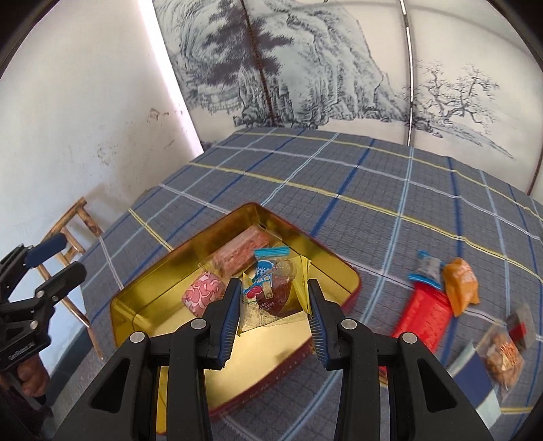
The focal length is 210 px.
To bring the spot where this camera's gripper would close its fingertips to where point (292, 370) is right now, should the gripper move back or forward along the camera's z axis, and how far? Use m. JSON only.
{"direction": "forward", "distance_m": 0.034}

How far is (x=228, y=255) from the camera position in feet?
0.830

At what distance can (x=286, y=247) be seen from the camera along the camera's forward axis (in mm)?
238

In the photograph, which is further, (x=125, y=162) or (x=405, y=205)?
(x=125, y=162)

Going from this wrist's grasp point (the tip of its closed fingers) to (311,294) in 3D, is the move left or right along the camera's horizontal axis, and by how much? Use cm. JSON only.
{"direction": "right", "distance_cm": 1.8}

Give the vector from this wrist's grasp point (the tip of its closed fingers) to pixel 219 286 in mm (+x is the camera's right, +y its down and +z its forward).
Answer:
(-58, 24, 87)

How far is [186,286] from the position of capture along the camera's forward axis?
0.252 m

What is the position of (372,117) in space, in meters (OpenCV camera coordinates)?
(0.316, -0.353, 0.531)

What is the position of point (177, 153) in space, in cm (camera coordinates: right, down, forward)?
(-52.4, -42.7, 102.5)

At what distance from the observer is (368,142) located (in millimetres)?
453

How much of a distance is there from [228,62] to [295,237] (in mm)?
774

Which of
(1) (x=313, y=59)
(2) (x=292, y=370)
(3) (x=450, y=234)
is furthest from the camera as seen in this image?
(1) (x=313, y=59)

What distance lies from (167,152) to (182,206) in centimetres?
78.5

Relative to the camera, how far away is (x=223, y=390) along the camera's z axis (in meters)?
0.156

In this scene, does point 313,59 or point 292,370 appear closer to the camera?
point 292,370

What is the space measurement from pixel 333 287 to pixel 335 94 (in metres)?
0.606

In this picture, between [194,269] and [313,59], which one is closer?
[194,269]

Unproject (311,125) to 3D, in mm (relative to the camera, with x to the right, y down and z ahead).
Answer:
(141, -374, 667)

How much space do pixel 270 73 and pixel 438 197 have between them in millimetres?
646

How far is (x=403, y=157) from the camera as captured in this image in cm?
38.2

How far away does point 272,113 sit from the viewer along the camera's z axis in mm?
709

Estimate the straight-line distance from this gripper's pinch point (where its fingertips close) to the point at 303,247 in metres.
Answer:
0.110

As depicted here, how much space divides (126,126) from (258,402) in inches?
44.10

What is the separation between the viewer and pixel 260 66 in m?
0.571

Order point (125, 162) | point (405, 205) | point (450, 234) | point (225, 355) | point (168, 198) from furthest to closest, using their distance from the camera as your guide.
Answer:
point (125, 162) > point (168, 198) > point (405, 205) > point (450, 234) > point (225, 355)

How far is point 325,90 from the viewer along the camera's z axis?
54.6 centimetres

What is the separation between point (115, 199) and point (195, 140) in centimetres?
53.9
